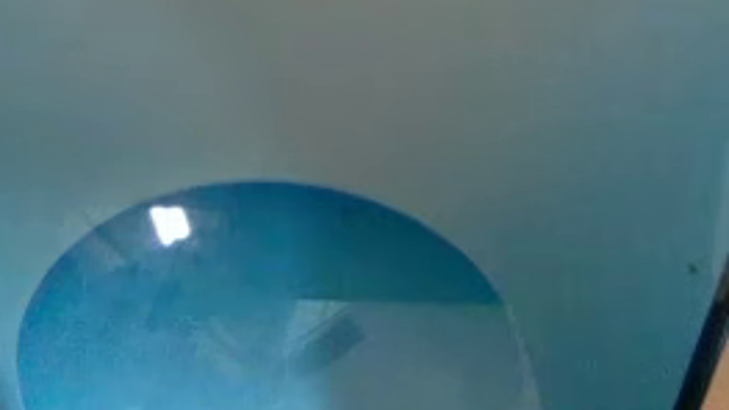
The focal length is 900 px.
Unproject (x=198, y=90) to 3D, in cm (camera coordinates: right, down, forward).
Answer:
(-1.1, -0.8, 6.0)

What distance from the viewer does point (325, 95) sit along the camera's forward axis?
61 millimetres

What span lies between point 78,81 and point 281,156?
0.015 meters

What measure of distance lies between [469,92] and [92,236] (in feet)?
0.096

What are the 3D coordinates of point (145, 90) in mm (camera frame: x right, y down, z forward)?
(-15, -8, 60)

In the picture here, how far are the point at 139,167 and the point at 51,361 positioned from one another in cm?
2.0

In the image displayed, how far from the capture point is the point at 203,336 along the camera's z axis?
0.071 metres

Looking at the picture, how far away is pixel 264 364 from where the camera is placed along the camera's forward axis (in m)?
0.073

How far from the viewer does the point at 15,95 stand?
5.9 centimetres

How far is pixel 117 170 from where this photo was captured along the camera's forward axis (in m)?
0.063

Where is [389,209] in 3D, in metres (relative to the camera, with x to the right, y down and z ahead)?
(0.002, 0.000, 0.066)

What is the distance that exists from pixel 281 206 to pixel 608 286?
2.6 centimetres

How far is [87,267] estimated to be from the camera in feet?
0.220

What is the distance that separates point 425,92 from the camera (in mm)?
61

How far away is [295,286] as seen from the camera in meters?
0.069

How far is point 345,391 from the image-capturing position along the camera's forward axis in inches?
2.94
